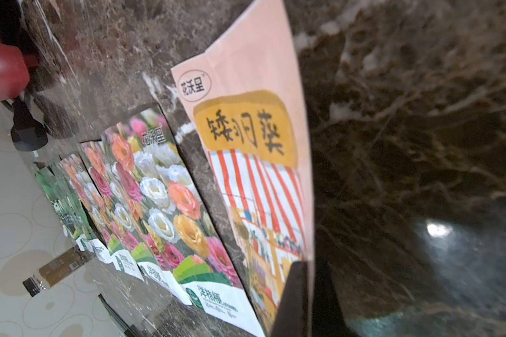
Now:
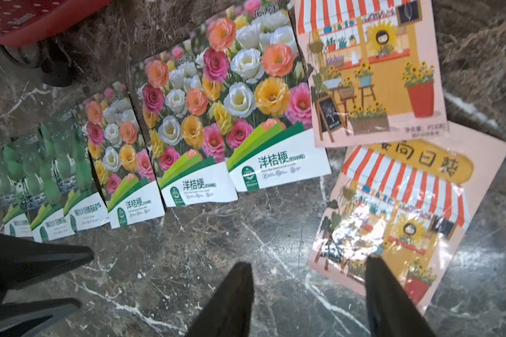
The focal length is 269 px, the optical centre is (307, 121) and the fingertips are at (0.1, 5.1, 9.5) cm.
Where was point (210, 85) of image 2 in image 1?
[131, 202]
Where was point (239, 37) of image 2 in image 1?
[137, 163]
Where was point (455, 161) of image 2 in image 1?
out of view
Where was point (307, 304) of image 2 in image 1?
out of view
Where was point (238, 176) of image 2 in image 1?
[185, 291]
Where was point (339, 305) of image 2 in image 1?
out of view
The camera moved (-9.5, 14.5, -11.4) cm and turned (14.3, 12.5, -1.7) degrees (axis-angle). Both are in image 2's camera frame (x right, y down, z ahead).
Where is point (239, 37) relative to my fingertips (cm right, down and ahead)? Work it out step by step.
Same point in image 1: (137, 163)
Lens distortion: small
Without the rotation = (137, 163) rotated by (-14.3, -12.5, 1.7) degrees = (17, 245)
Disparity in x = 17 − 239 = -222 px
Pixels from centre = 17 − 307 = -290 px
Depth = (focal length × move right − pixels from centre × move ahead) ÷ disparity = (269 × (-9.5) − (-290) × (-11.4)) ÷ (-222) = (-2555.5 − 3306) ÷ (-222) = -5861.5 ÷ (-222) = 26.4 cm
Right of the camera ≈ -6.8 cm
Down from the camera ≈ -7.7 cm
Offset = (right, down, depth) − fingertips = (-6.8, -7.7, 26.4) − (0.1, 5.1, 9.5) = (-6.9, -12.8, 16.9) cm
Between the fingers? no
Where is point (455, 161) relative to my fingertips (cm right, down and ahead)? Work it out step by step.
Same point in image 1: out of view, so can't triangulate
Estimated depth ≈ 21.1 cm
Right of the camera ≈ 11.6 cm
Down from the camera ≈ 2.9 cm
Offset = (right, down, depth) − fingertips = (11.6, 2.9, 21.1) − (0.1, 5.1, 9.5) = (11.5, -2.2, 11.6) cm
Between the fingers? no
